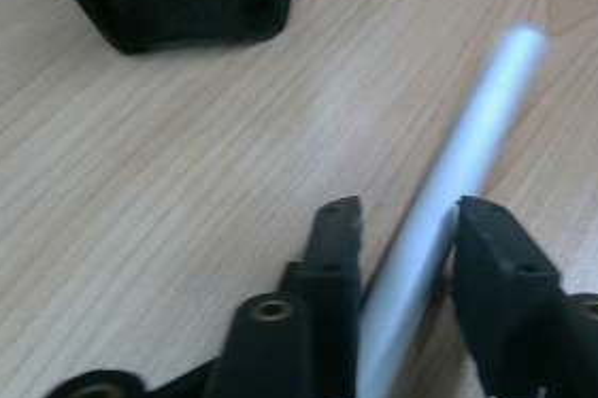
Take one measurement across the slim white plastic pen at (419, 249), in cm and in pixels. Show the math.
True size: about 1.1 cm
Edge pixels: (394, 238), (443, 260)
Size in the image = sqrt((443 - 394)^2 + (260 - 238)^2) = 54 px
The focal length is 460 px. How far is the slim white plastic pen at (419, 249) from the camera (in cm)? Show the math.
Depth = focal length * true size / size in the image = 460 * 1.1 / 54 = 9.4 cm
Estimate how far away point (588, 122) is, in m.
0.134
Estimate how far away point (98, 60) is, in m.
0.144
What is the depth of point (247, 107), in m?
0.135
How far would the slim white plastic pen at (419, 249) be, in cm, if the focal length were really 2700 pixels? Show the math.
Depth = focal length * true size / size in the image = 2700 * 1.1 / 54 = 55.0 cm
